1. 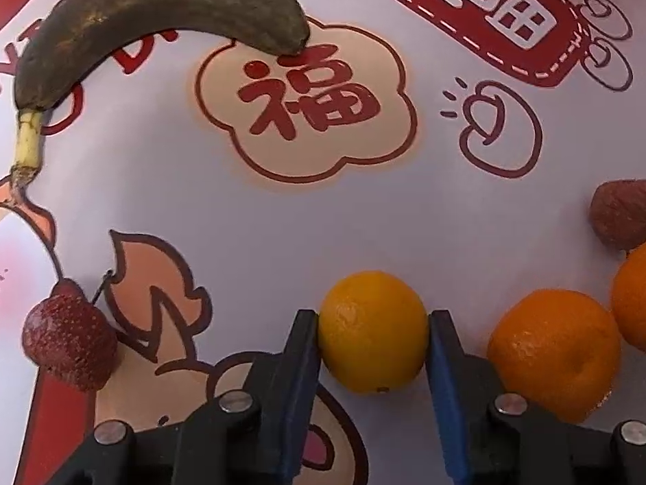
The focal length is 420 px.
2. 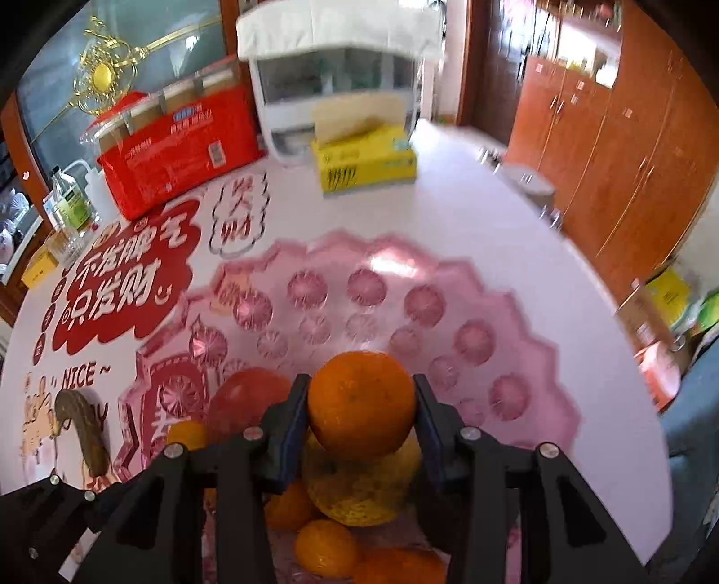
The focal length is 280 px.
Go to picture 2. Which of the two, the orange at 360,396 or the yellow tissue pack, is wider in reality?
yellow tissue pack
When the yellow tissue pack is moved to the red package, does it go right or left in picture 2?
left
